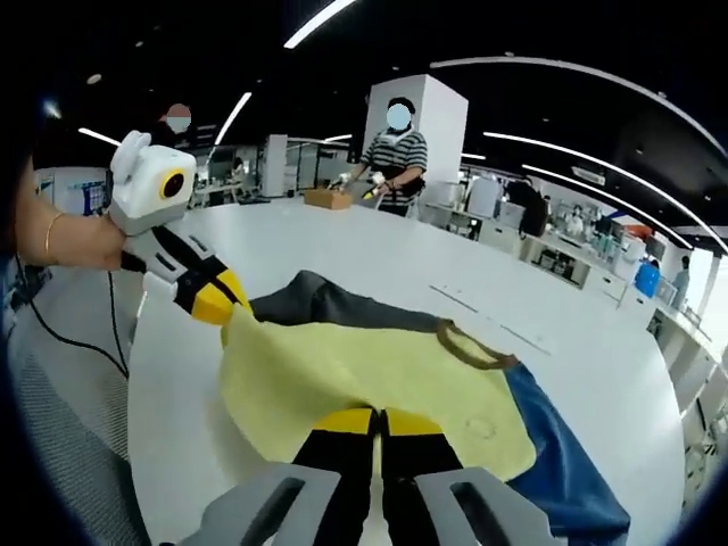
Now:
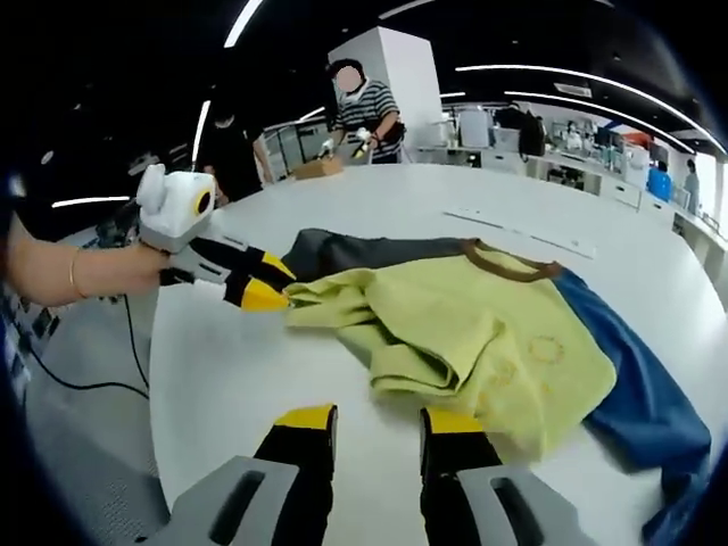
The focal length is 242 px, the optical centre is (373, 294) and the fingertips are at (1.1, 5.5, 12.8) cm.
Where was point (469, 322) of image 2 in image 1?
[420, 394]
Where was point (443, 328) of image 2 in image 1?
[395, 394]
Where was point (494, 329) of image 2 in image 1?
[440, 403]
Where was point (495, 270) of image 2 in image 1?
[457, 353]
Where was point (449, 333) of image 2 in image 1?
[400, 400]
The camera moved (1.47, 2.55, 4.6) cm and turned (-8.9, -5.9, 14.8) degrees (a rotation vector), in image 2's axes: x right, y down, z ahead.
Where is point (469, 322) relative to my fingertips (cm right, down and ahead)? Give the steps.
Same point in image 1: (420, 394)
Lens distortion: too large to triangulate
Depth by eye ≈ 17.6 cm
Right of the camera ≈ 7.4 cm
Down from the camera ≈ 2.2 cm
From the fingertips = (right, down, depth) - fingertips = (7.4, 2.2, 17.6) - (1.1, 5.5, 12.8) = (6.3, -3.3, 4.8) cm
If I closed now, would that point be between the fingertips? no
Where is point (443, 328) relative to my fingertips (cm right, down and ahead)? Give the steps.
Same point in image 1: (395, 394)
Lens distortion: too large to triangulate
Depth by eye ≈ 17.7 cm
Right of the camera ≈ 5.3 cm
Down from the camera ≈ 2.6 cm
From the fingertips = (right, down, depth) - fingertips = (5.3, 2.6, 17.7) - (1.1, 5.5, 12.8) = (4.2, -2.9, 4.9) cm
If I closed now, would that point be between the fingertips? no
